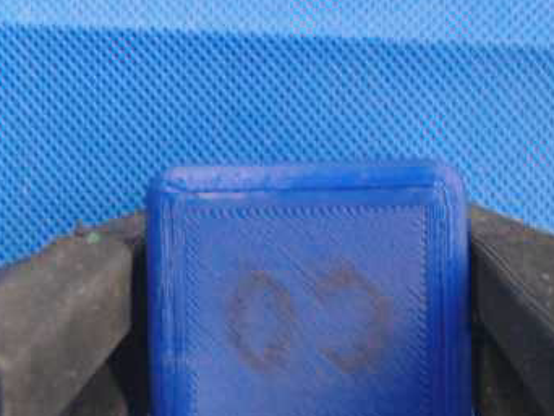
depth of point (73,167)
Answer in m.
0.174 meters
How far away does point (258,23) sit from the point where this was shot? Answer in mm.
172 millimeters
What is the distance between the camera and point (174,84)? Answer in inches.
6.8 inches
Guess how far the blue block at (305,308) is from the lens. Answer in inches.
5.2 inches
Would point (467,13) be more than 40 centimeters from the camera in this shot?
No
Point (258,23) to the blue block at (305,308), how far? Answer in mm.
59 millimeters
